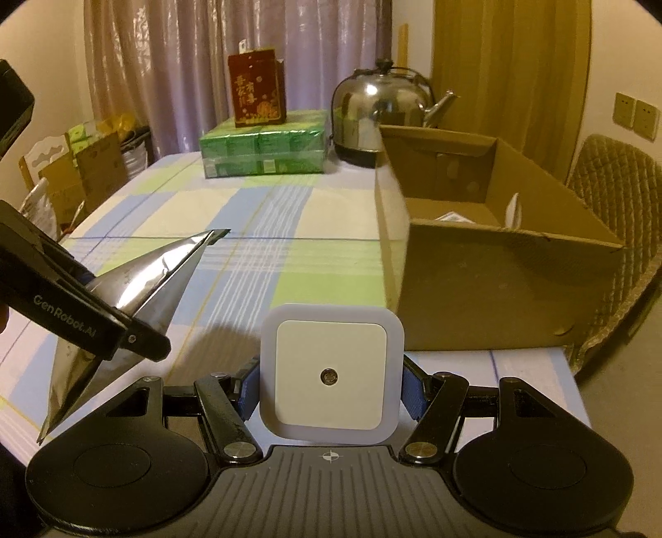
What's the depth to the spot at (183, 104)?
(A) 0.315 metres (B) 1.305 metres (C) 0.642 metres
(B)
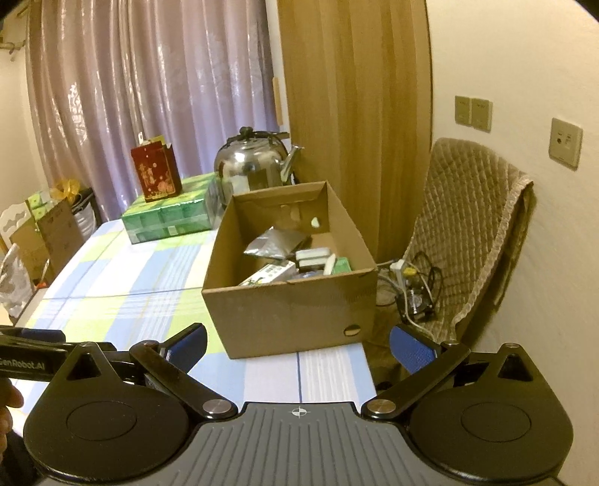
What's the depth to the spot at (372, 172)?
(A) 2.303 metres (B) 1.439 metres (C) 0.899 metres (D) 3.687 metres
(C)
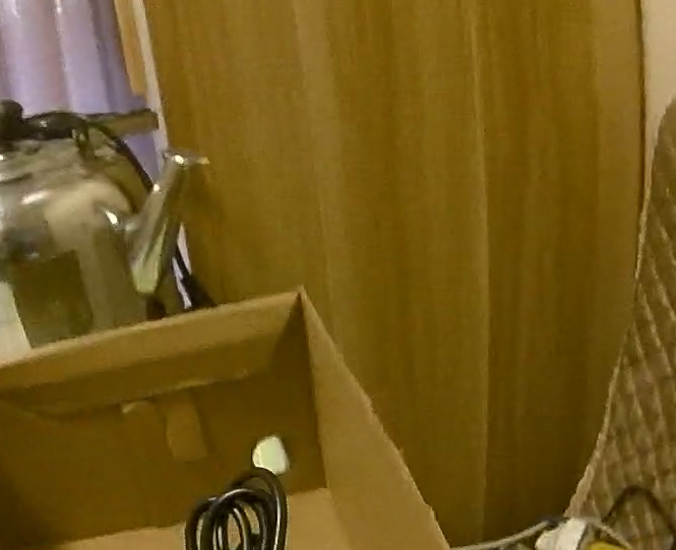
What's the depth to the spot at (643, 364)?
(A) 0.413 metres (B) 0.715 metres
(B)
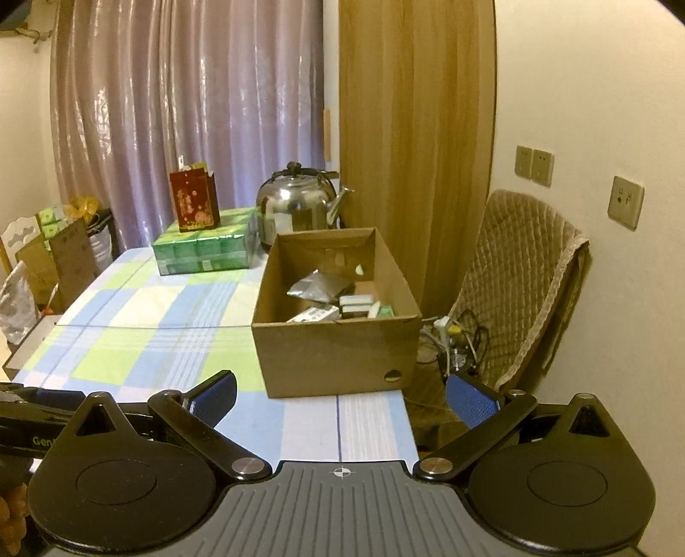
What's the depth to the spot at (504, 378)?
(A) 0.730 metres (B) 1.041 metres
(A)
